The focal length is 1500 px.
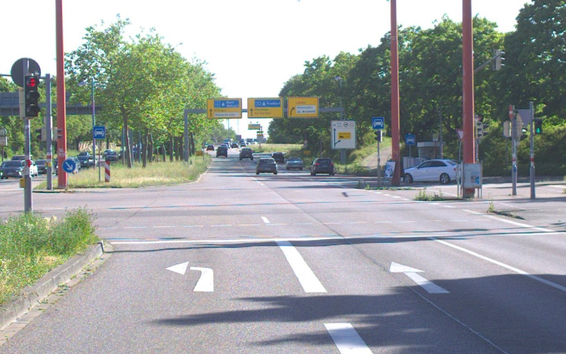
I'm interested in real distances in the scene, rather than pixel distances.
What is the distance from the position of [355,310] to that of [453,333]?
6.13 feet

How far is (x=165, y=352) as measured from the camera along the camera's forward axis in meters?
11.7

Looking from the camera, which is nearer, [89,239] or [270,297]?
[270,297]

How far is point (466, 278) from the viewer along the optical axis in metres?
19.1

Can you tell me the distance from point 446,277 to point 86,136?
1915 inches

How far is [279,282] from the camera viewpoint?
60.2ft

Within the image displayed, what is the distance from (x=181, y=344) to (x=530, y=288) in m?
6.52

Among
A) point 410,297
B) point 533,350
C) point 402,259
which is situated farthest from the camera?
point 402,259

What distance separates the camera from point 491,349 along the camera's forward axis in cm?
1210

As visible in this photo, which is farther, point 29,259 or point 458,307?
point 29,259

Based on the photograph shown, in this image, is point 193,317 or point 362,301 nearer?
point 193,317

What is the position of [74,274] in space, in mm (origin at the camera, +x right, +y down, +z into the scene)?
(-2490, 1152, 17834)

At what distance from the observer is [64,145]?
6938 cm

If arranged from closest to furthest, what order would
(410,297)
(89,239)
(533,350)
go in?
1. (533,350)
2. (410,297)
3. (89,239)

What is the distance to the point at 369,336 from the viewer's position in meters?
12.9

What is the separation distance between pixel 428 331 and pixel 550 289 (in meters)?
4.58

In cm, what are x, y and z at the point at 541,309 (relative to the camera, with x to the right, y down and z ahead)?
(265, 135, 1548)

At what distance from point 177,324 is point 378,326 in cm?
183

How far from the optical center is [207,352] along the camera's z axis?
1176 centimetres

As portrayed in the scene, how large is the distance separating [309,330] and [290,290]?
12.5 ft

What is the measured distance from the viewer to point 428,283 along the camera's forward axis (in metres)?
18.4

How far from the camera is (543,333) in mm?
13257

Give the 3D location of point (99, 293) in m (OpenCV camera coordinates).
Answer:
(-2.03, 1.29, 16.63)
